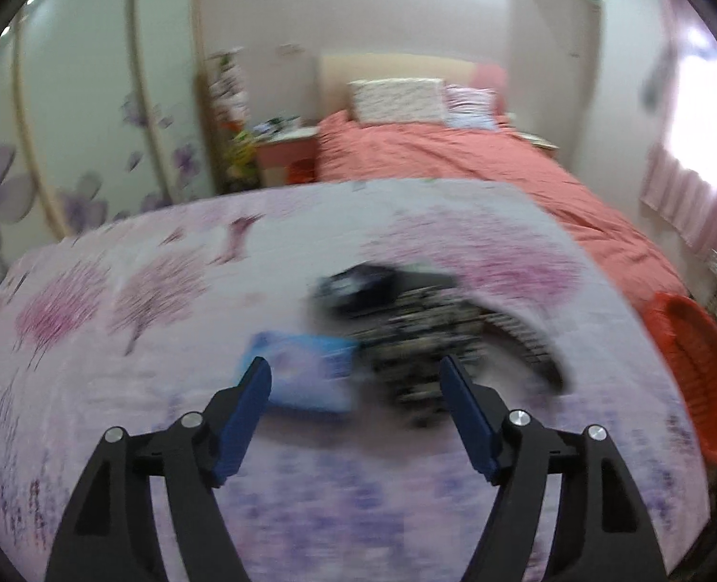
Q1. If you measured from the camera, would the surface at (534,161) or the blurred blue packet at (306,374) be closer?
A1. the blurred blue packet at (306,374)

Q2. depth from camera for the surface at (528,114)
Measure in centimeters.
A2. 194.6 cm

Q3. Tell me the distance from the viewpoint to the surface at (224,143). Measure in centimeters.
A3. 179.0 cm

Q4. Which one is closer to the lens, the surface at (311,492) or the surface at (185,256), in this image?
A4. the surface at (311,492)

